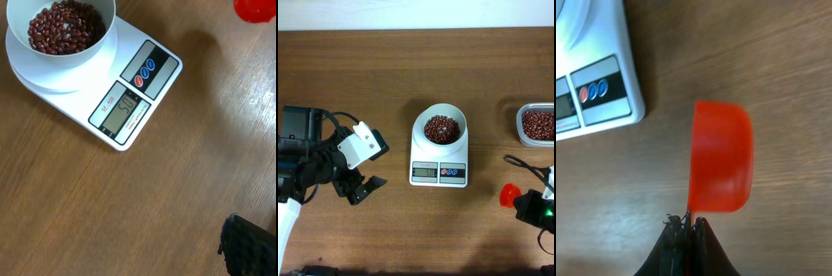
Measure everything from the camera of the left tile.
The forward distance from the fingertips along the gripper's pointing direction to the scale at x=129, y=92 is 25 cm.
Relative to my fingers, the scale at x=129, y=92 is on my right.
